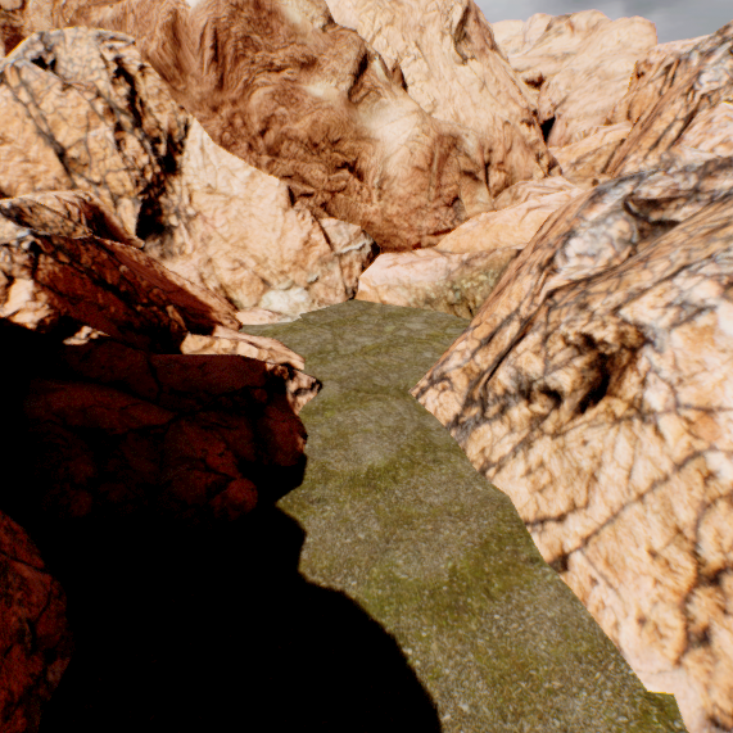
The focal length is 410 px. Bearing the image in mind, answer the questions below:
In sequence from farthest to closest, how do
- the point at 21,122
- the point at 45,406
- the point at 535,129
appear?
1. the point at 535,129
2. the point at 21,122
3. the point at 45,406

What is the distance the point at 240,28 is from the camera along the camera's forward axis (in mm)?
18075

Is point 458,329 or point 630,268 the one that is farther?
point 458,329

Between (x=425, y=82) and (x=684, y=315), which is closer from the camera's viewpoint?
(x=684, y=315)

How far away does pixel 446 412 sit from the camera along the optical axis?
37.7 feet

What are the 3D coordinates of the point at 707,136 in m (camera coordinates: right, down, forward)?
(9.75, -6.57, 11.45)

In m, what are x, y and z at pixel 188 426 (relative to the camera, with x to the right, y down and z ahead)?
(-4.09, 1.37, 9.48)

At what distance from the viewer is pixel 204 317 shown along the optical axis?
52.3 feet

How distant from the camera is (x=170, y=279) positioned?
1678 centimetres

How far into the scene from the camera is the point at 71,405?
8.81 meters

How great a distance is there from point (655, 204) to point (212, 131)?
19.3m

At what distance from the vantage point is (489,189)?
25624 millimetres

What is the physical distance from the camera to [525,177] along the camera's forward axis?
26837mm

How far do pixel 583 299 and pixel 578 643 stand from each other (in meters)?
5.95

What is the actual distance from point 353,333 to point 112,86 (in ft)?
49.3

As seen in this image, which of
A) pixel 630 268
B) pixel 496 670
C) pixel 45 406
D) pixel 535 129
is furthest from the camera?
pixel 535 129

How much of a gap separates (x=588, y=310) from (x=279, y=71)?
1890 centimetres

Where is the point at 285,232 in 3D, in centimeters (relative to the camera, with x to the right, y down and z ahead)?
(-396, -653, 1990)

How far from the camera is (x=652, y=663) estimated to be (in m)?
6.00

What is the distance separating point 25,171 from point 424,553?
2198cm

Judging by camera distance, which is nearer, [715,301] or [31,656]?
[31,656]

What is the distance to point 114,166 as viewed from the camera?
17700 millimetres

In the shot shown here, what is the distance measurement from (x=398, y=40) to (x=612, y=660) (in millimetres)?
30428
